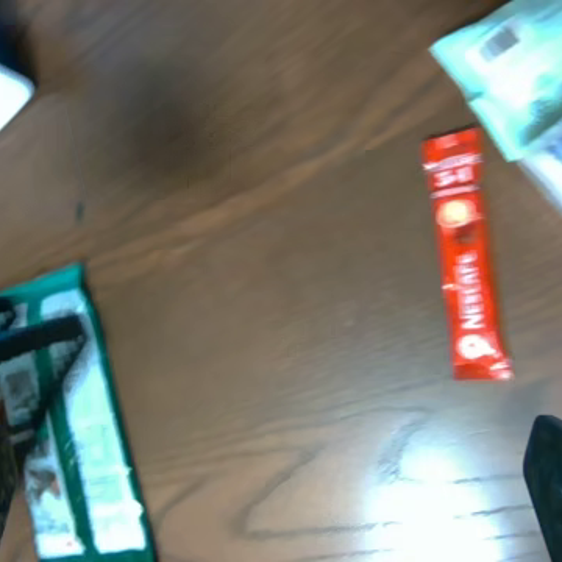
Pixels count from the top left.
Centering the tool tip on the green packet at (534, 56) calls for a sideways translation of 0.150 meters to the right.
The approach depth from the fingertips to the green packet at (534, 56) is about 0.233 meters.
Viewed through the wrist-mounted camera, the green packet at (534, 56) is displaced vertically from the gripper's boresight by 0.067 meters up.
